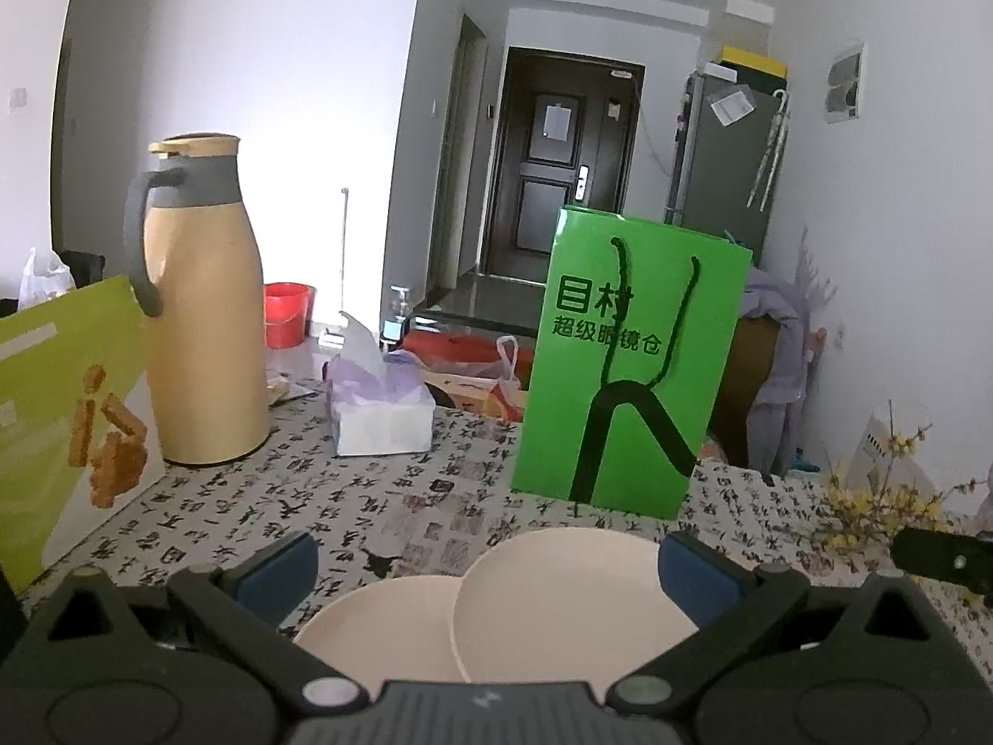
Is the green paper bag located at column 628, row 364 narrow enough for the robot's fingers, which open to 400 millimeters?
Yes.
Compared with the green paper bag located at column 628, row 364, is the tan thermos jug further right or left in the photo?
left
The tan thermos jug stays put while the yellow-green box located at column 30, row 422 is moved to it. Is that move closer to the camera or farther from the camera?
farther
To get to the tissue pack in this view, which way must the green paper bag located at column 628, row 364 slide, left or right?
left
